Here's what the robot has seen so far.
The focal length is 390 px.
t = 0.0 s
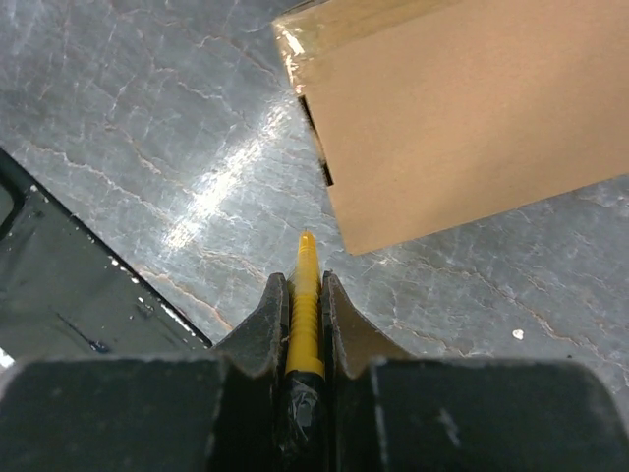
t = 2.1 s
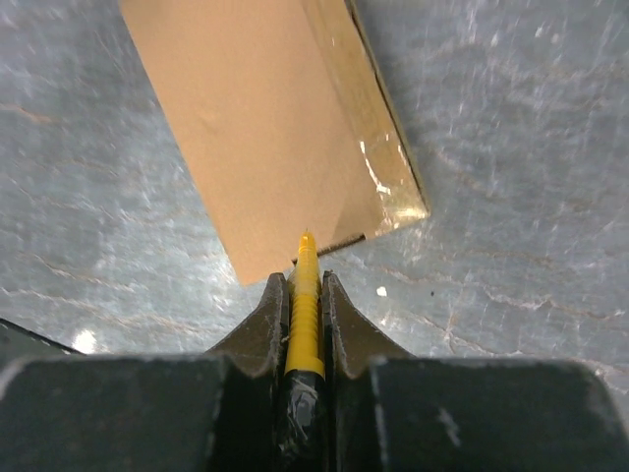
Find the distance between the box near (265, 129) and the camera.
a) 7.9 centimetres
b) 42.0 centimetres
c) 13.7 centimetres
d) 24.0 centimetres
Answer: d
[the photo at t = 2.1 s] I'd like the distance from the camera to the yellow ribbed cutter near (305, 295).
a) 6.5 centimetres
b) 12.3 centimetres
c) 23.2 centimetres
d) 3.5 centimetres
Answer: b
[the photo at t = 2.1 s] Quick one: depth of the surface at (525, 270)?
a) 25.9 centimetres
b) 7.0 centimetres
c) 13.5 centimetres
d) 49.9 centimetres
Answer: a
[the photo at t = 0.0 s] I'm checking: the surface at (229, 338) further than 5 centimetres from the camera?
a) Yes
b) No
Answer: a
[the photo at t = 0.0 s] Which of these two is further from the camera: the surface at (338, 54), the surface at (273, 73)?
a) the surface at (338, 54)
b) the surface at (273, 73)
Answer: b
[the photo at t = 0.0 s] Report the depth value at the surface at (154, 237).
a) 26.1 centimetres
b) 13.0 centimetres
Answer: a
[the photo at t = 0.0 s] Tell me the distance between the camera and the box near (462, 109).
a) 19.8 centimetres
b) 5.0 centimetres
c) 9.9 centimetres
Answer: a
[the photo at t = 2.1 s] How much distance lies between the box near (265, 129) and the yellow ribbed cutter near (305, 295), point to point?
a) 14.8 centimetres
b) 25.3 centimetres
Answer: a
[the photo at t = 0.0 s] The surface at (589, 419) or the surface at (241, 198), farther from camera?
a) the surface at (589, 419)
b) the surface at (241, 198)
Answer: b
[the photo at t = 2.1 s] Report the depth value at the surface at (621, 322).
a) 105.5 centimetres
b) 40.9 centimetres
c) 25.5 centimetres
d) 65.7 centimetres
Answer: c
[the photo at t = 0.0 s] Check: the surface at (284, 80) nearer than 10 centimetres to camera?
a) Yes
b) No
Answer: b
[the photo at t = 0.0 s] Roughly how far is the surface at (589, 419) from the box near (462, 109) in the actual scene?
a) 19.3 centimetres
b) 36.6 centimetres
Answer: a
